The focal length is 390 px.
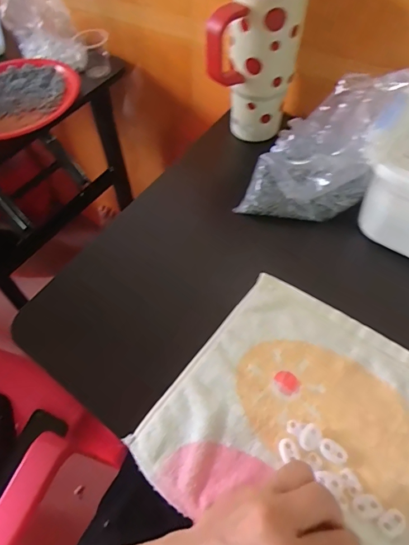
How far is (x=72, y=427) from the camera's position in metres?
0.812

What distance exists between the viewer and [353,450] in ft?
1.174

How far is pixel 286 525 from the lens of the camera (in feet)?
0.931

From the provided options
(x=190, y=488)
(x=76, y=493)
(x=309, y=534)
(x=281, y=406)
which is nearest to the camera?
(x=309, y=534)

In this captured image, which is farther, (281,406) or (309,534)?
(281,406)

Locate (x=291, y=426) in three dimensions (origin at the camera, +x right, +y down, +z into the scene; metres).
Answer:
(0.074, 0.131, 0.368)

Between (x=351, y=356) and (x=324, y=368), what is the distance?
0.029 m

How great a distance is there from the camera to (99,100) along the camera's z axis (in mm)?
712

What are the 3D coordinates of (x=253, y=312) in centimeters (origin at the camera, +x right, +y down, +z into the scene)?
(4.9, 3.9, 42.2)

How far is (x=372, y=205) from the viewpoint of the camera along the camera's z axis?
0.440 meters

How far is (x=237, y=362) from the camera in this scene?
398 mm

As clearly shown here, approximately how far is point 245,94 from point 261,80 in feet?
0.118

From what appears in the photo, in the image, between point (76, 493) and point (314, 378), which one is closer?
point (314, 378)

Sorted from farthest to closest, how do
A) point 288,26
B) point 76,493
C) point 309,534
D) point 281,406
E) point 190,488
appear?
point 76,493
point 288,26
point 281,406
point 190,488
point 309,534

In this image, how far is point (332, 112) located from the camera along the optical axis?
439 mm

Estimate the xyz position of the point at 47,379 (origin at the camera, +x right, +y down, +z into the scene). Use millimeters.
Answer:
(-330, 220, 825)

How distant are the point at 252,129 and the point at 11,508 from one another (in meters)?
0.632

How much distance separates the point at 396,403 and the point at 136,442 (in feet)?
0.759

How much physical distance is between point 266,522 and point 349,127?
1.219 ft

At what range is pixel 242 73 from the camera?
483 mm

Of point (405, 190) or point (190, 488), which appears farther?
point (405, 190)

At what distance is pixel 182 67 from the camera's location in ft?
2.240

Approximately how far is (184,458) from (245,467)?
51 millimetres
